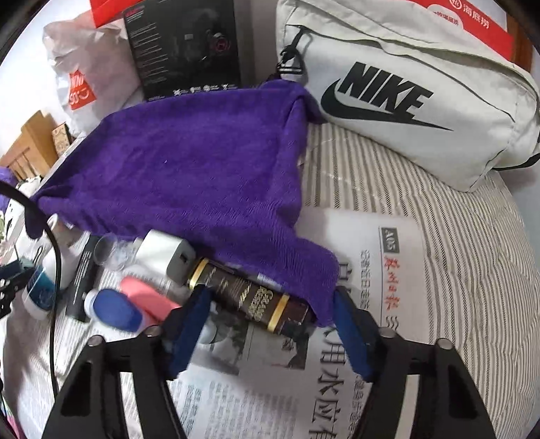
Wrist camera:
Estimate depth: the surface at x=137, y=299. 0.113 m
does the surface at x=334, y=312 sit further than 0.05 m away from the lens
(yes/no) yes
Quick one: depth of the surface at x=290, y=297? 0.111 m
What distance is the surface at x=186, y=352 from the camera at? 0.070 m
